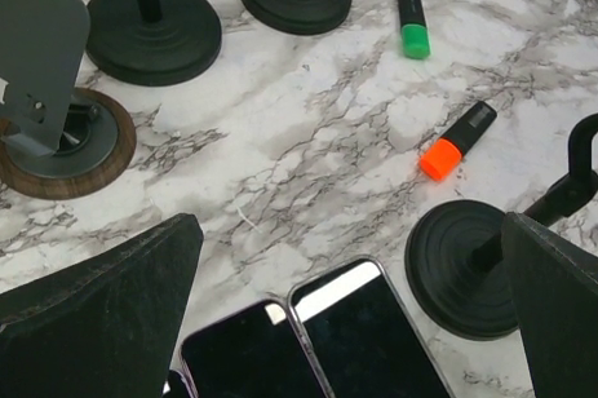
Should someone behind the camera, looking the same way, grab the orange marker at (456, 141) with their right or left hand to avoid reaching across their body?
Right

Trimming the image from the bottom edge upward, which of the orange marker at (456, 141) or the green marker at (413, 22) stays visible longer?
The green marker

